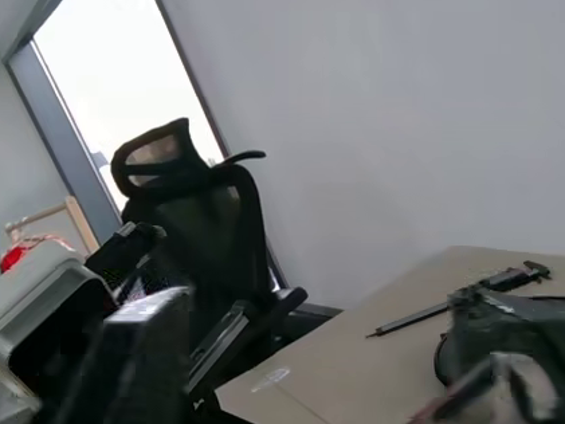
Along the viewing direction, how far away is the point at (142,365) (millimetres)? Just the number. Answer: 72
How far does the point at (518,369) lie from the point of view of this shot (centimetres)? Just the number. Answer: 7.3
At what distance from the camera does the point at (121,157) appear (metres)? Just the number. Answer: 1.101
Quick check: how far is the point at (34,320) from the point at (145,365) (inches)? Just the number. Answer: 4.1
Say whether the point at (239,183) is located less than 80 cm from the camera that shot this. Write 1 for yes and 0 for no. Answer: 0
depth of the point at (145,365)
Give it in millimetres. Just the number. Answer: 73
